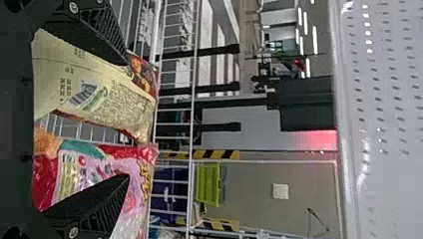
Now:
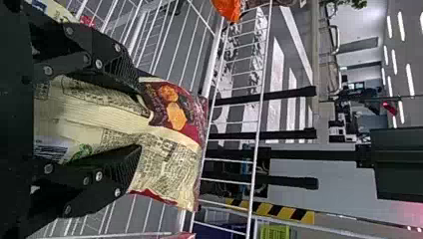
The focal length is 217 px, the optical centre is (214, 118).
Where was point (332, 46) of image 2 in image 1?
[257, 4]
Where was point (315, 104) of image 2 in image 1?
[241, 60]
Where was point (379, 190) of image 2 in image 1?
[282, 125]
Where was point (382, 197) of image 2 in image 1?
[284, 130]
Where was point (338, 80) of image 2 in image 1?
[261, 38]
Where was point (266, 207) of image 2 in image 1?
[200, 153]
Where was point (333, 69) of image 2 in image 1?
[257, 27]
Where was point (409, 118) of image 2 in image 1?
[312, 73]
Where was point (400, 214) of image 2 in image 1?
[296, 143]
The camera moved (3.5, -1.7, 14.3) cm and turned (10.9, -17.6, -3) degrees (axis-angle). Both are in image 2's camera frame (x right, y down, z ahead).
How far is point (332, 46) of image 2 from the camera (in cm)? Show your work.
Match in image 1: (257, 4)
Lens distortion: small
Without the rotation = (257, 4) rotated by (-10.9, 17.6, 3) degrees = (332, 47)
Disparity in y = 47 − 46 = 1 px, too small to triangulate
Depth ≈ 758.8 cm
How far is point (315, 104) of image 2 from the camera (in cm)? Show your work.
Match in image 1: (241, 60)
Lens distortion: small
Without the rotation = (241, 60) rotated by (-10.9, 17.6, 3) degrees = (314, 103)
Disparity in x = 314 − 315 = -1 px, too small to triangulate
Depth ≈ 631.1 cm
